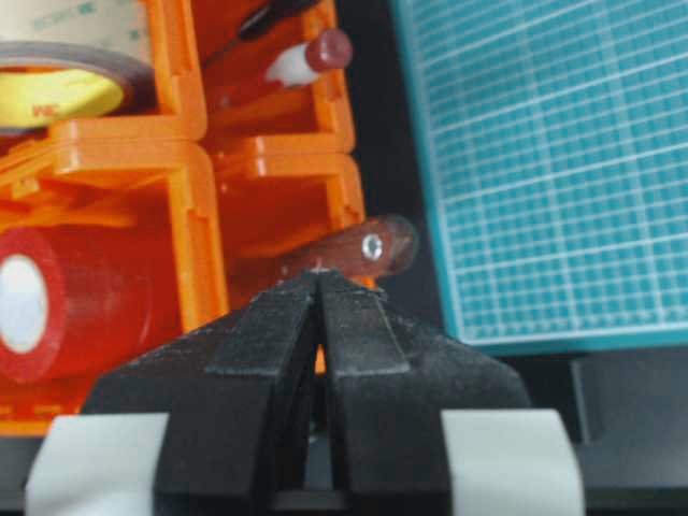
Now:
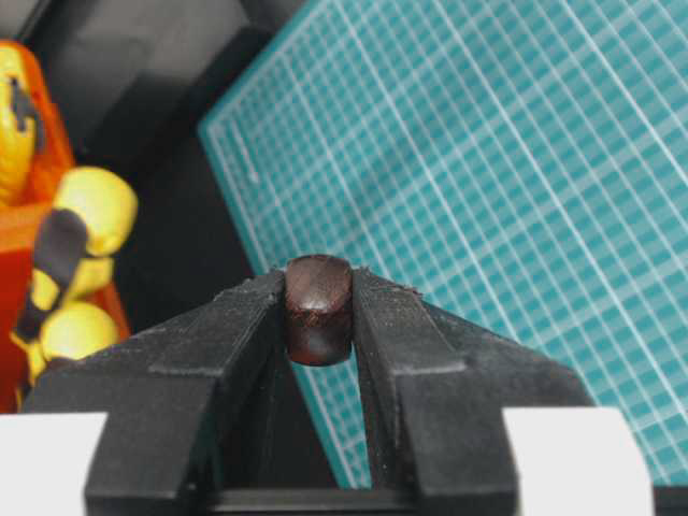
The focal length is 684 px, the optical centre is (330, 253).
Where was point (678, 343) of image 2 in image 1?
out of view
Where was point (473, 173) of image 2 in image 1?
out of view
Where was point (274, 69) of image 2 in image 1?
out of view
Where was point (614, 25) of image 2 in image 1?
out of view
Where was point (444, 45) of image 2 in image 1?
out of view
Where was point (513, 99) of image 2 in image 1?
out of view
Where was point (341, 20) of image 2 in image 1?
out of view
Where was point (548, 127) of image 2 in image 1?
out of view
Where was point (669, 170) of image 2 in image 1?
out of view
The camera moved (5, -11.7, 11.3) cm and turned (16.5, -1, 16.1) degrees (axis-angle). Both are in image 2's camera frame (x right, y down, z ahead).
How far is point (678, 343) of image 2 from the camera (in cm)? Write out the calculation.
Same point in image 1: out of view, so can't triangulate
Estimated depth ~ 27.9 cm
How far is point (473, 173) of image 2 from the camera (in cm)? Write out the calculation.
Same point in image 1: out of view, so can't triangulate
Estimated depth ~ 34.1 cm
